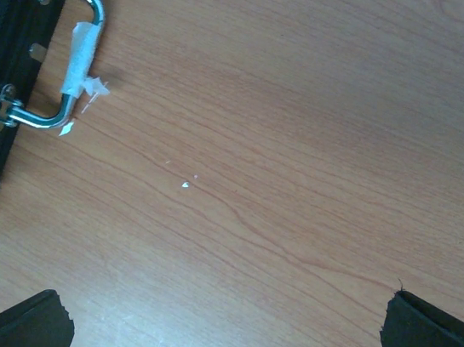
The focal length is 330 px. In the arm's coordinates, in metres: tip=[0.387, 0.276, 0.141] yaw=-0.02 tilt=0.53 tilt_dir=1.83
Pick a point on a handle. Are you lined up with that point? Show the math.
Handle: at (17, 114)
Going straight down, the gripper lands at: (256, 251)
Gap right in the picture ≈ -0.163 m
Gap up in the picture ≈ 0.092 m
Picture right, in the arm's axes = (cos(yaw), sin(yaw)) = (cos(-0.02), sin(-0.02)) = (1.000, -0.020)
Picture up, in the arm's axes = (-sin(yaw), cos(yaw)) = (0.020, 1.000)
Move = gap right · picture right + gap up · picture up = -0.163 · (1.000, -0.020) + 0.092 · (0.020, 1.000) = (-0.161, 0.095) m
New position = tip + move = (0.387, 0.276) + (-0.161, 0.095) = (0.226, 0.371) m
Distance to move = √((-0.161)² + 0.095²) = 0.187 m
Lined up (within 0.02 m)? 0.187 ≥ 0.02, so no
